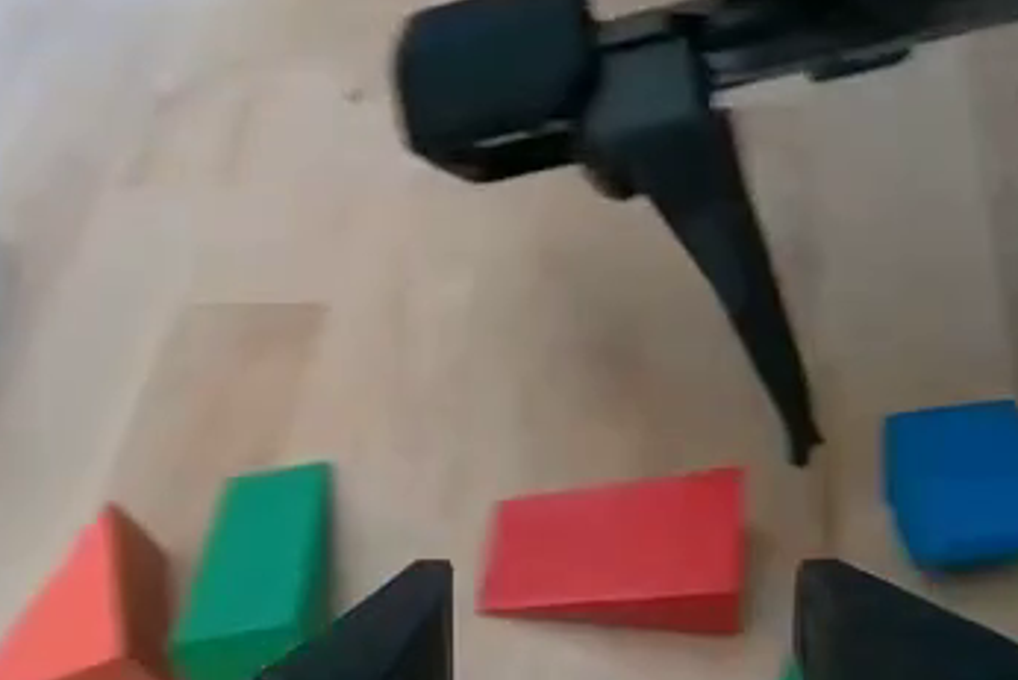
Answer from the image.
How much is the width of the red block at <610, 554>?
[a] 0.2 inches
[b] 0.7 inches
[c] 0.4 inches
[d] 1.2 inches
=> d
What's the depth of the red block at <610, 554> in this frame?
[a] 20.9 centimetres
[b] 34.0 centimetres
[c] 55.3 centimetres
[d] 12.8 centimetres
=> a
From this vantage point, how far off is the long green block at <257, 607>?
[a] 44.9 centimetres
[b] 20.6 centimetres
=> b
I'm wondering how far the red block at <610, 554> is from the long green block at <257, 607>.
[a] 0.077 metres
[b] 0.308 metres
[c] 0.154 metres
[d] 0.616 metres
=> a
